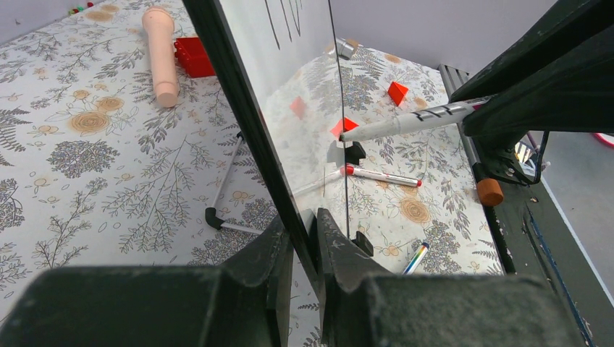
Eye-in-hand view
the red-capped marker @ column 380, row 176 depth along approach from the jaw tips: 19.0 cm
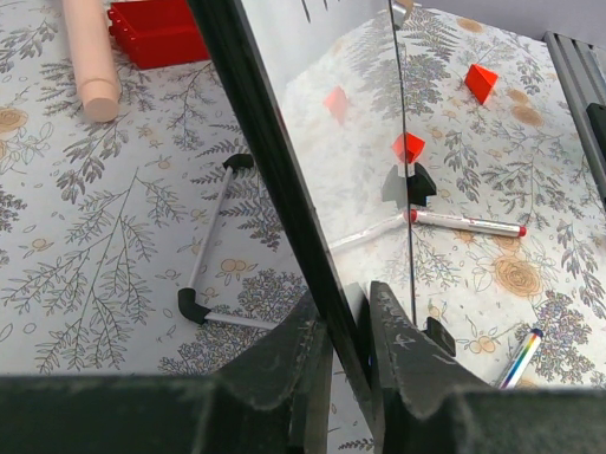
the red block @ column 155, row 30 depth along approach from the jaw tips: 34.6 cm
